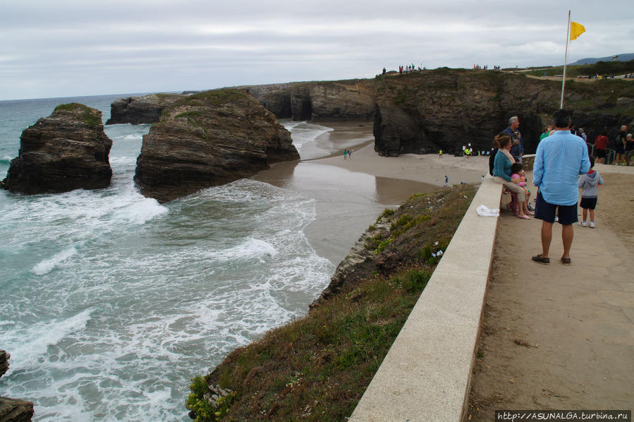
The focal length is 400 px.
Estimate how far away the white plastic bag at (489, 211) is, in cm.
649.6
